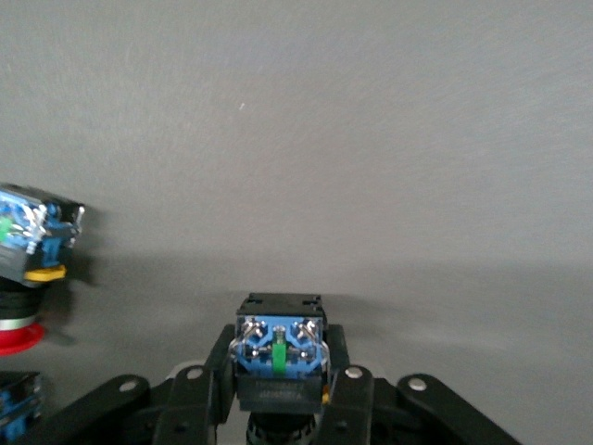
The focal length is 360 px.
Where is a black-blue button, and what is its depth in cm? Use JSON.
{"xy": [279, 352], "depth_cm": 13.4}
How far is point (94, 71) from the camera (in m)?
0.182
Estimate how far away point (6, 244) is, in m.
0.159
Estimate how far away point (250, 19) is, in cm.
17.5
